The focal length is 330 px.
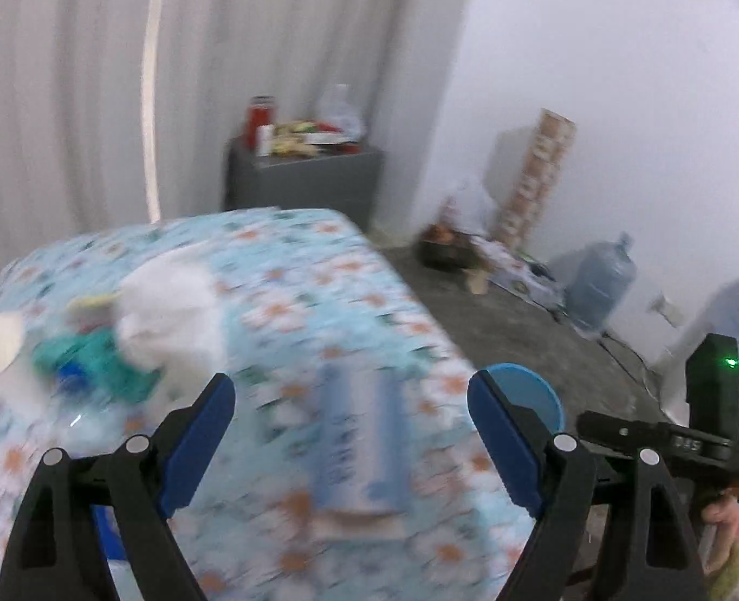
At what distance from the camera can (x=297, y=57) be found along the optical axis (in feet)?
3.312

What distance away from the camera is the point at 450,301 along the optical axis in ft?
4.110

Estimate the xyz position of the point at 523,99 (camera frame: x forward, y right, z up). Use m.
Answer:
(1.302, 0.775, 0.978)

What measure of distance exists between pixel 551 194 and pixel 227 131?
1.422 metres

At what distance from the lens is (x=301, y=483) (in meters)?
0.229

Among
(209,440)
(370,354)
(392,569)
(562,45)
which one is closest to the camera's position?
(209,440)

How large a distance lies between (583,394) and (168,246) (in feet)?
4.253

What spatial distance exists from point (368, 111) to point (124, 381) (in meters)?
1.500

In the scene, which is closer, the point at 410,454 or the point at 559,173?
the point at 410,454

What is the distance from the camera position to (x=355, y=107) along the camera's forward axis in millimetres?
1323

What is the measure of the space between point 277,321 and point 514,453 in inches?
12.11

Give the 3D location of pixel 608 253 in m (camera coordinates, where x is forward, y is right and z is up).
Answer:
(1.132, 1.009, 0.186)

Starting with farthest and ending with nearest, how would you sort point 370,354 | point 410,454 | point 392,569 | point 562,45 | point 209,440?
point 562,45 > point 370,354 > point 410,454 > point 392,569 > point 209,440

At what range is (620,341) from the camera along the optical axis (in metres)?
1.304

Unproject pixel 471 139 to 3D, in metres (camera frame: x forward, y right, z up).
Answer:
(1.340, 0.472, 0.725)

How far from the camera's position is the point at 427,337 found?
1.300 ft

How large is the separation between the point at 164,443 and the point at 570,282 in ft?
5.630

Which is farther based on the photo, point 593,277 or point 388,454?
point 593,277

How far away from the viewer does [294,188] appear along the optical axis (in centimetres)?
102.0

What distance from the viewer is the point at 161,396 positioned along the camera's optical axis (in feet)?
0.776

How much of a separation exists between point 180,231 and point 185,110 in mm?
680

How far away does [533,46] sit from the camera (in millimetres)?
1112
